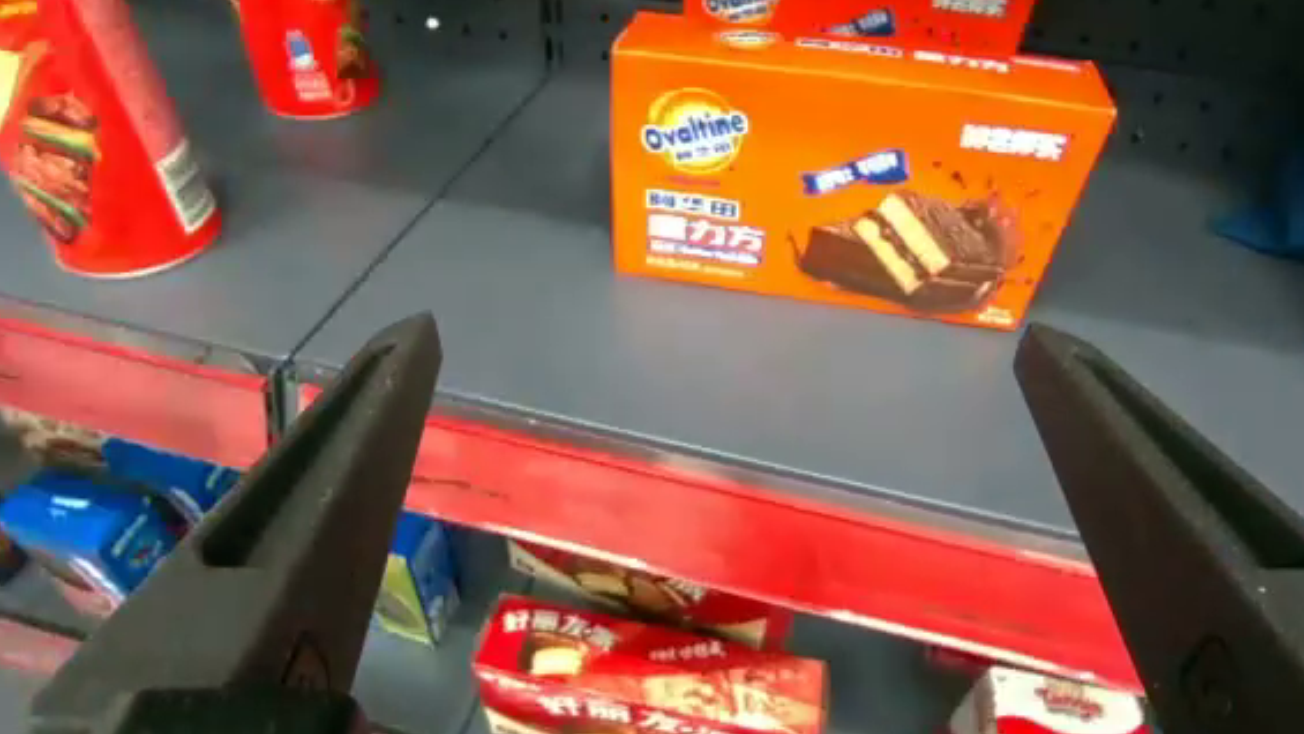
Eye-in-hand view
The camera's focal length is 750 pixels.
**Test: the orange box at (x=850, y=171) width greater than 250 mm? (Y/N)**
N.

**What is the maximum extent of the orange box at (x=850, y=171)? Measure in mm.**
About 186 mm, I think.

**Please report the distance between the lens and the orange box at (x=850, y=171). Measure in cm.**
Around 30.2 cm.

